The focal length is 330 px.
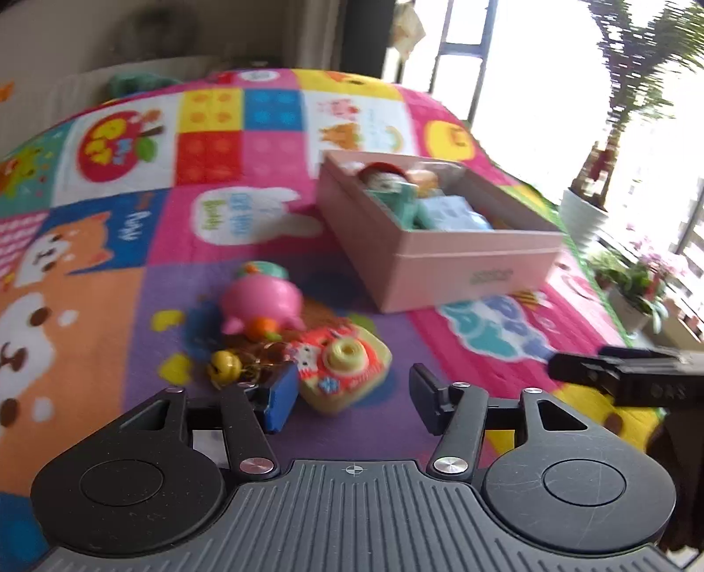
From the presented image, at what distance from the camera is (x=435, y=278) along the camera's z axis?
0.234 metres

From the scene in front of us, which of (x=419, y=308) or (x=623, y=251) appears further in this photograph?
(x=623, y=251)

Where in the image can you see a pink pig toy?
[259,304]

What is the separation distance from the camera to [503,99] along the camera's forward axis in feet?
7.071

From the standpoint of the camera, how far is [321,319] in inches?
8.90

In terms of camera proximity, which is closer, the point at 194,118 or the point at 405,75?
the point at 194,118

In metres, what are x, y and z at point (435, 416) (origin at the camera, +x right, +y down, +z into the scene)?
(0.027, 0.042, 0.101)

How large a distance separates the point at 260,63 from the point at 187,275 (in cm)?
102.2

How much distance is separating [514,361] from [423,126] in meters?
0.487

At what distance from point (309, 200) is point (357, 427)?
286 millimetres

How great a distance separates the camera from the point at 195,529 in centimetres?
4.0

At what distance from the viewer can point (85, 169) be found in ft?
1.074

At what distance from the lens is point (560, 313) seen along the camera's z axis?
0.919 ft

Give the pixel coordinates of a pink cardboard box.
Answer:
[466,264]

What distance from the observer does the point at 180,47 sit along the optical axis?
31.89 inches

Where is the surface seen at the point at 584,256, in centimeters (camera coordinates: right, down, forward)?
(123.9, -18.2, 143.1)

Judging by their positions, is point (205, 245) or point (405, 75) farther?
point (405, 75)

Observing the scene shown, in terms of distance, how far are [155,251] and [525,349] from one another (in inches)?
12.82

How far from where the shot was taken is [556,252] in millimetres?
278

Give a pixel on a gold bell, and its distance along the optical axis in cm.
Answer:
(224,365), 16.1 cm
